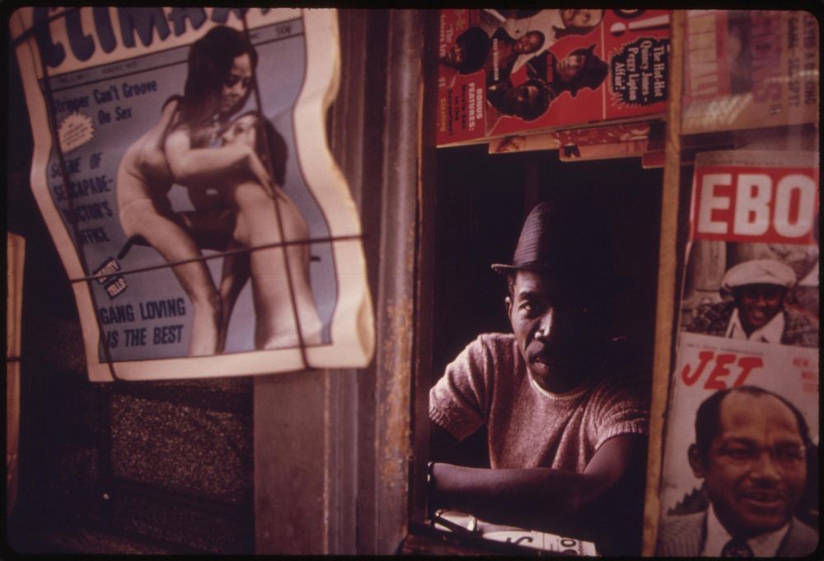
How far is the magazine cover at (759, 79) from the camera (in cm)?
91.9
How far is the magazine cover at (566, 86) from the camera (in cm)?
114.1
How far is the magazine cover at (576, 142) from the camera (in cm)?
121.3
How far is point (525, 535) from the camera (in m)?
1.085
